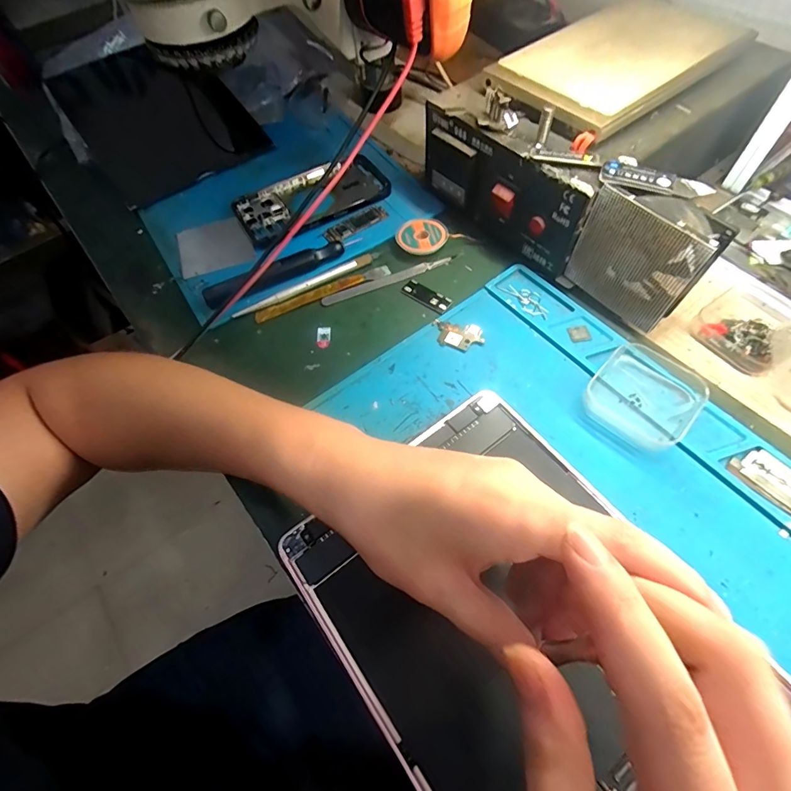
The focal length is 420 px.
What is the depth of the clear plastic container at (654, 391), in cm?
28.2
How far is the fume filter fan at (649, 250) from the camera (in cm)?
29.5
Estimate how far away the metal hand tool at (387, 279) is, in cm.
36.3
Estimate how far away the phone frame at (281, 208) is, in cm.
41.2
